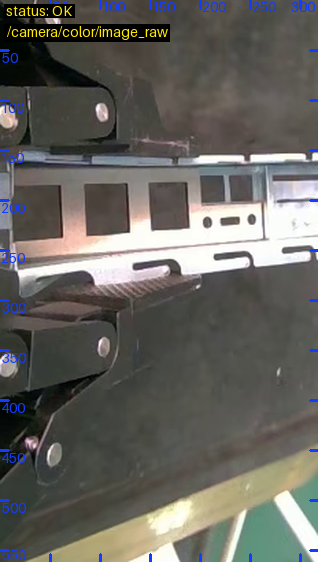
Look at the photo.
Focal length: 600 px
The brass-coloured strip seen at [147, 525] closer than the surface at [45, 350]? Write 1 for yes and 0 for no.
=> 0
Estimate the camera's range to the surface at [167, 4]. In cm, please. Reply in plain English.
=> The photo places the surface at [167, 4] at a depth of 17.9 cm.
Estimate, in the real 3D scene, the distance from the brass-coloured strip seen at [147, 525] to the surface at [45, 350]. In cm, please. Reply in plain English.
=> Straight-line distance, the brass-coloured strip seen at [147, 525] to the surface at [45, 350]: 28.6 cm.
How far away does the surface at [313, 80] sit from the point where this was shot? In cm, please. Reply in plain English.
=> By my estimate, the surface at [313, 80] is 22.0 cm from the camera.
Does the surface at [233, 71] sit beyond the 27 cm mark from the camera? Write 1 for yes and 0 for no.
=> 0
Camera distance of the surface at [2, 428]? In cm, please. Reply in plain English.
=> The surface at [2, 428] is at a depth of 11.4 cm.
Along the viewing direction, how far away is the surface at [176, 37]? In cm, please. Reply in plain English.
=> The surface at [176, 37] lies at roughly 18.7 cm from the camera.
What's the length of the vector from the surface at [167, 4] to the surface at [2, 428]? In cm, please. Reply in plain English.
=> The segment joining the surface at [167, 4] and the surface at [2, 428] has a length of 13.4 cm.
